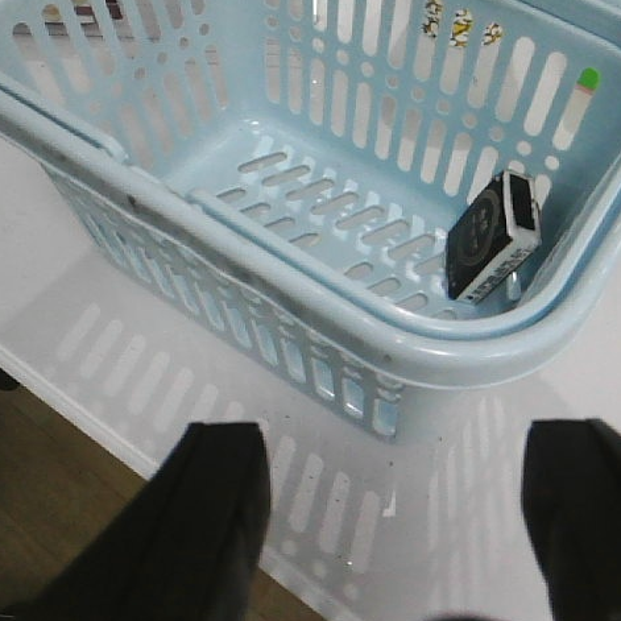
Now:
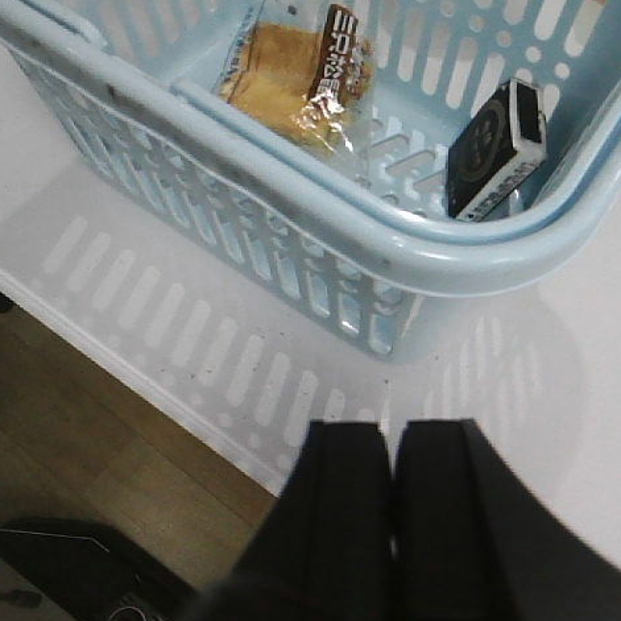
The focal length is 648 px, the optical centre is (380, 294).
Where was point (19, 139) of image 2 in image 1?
[38, 231]
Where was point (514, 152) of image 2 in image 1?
[510, 239]
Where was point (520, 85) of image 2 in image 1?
[512, 176]
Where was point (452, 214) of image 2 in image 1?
[453, 296]
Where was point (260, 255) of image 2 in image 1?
[267, 341]
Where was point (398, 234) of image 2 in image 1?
[399, 331]
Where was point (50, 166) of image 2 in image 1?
[67, 256]
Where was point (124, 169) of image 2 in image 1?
[138, 259]
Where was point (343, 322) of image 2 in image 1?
[347, 404]
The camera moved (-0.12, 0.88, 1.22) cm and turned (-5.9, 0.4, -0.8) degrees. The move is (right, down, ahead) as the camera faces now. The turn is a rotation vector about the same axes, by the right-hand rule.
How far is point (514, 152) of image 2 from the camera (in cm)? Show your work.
Match in image 1: (510, 239)
Lens distortion: small
Corrected for the turn = (510, 239) rotated by (5.9, -0.4, 0.8) degrees = (508, 173)
Parallax in y = 173 - 152 = 21 px
Pixels from centre = 173 - 294 = -121 px
Depth = (focal length * move down - pixels from centre * move ahead) / parallax = (648 * 0.88 - (-121) * 1.22) / 21 = (570.24 - (-147.62)) / 21 = 717.86 / 21 = 34.2 cm
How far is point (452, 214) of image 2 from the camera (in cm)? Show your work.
Match in image 1: (453, 296)
Lens distortion: small
Corrected for the turn = (453, 296) rotated by (5.9, -0.4, 0.8) degrees = (449, 230)
Parallax in y = 230 - 214 = 16 px
Pixels from centre = 230 - 294 = -64 px
Depth = (focal length * move down - pixels from centre * move ahead) / parallax = (648 * 0.88 - (-64) * 1.22) / 16 = (570.24 - (-78.08)) / 16 = 648.32 / 16 = 40.5 cm
